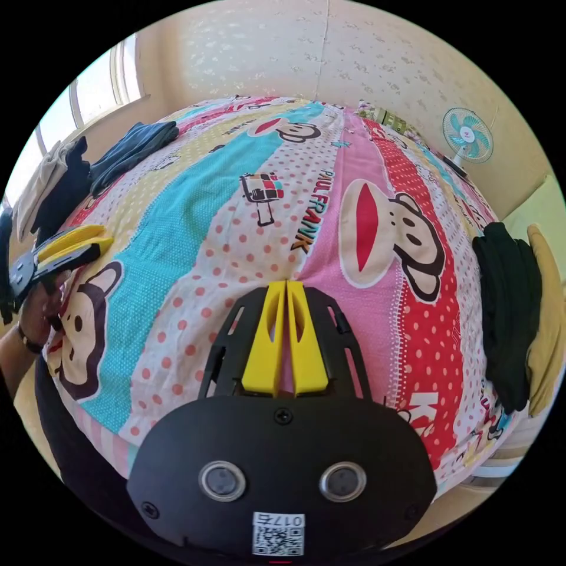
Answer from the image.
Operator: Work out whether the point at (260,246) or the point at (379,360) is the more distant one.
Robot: The point at (260,246)
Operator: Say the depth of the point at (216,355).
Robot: 70mm
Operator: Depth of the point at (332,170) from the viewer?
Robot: 222mm
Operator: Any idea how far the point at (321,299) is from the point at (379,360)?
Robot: 73mm
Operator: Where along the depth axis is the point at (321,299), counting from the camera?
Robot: 101mm
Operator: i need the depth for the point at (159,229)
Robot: 141mm
